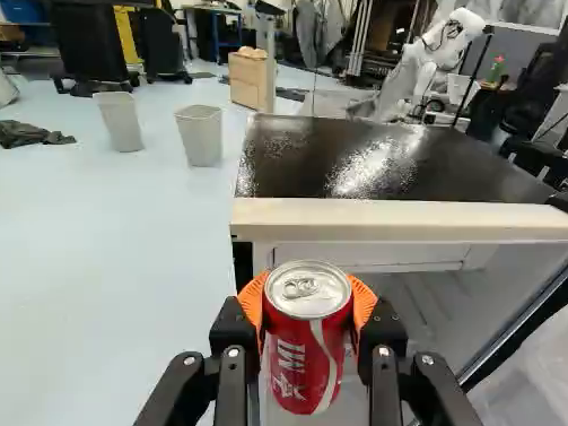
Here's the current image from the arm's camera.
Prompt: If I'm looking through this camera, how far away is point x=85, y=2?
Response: 3.06 metres.

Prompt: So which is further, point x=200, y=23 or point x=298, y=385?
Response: Point x=200, y=23.

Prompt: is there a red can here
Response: Yep.

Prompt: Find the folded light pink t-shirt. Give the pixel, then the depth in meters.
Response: I don't see the folded light pink t-shirt anywhere in the frame.

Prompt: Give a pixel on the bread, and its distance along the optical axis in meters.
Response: I don't see the bread anywhere in the frame.

